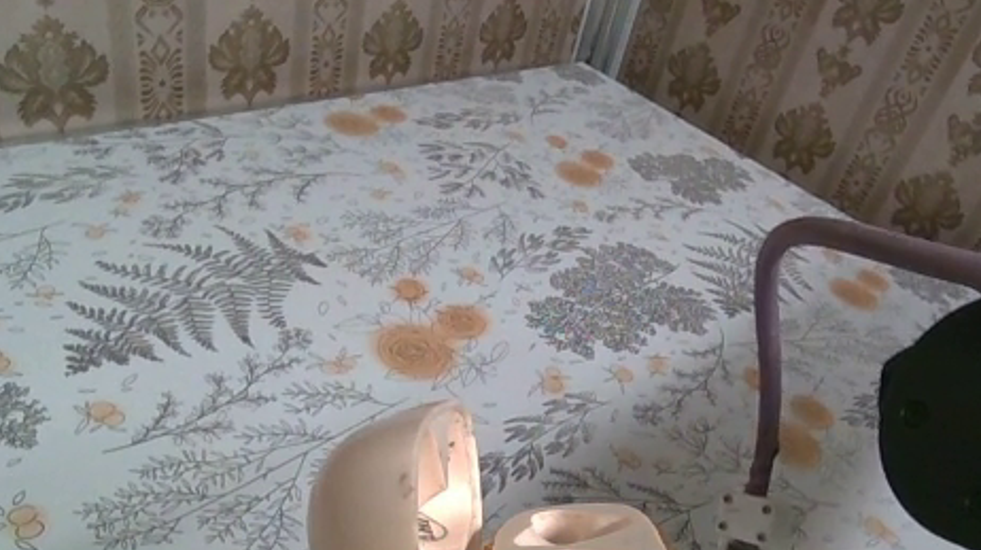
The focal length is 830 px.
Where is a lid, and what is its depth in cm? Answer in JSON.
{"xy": [398, 517], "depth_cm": 8.4}
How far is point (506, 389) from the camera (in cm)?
45.0
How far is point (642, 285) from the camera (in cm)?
57.2
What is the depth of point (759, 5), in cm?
81.5
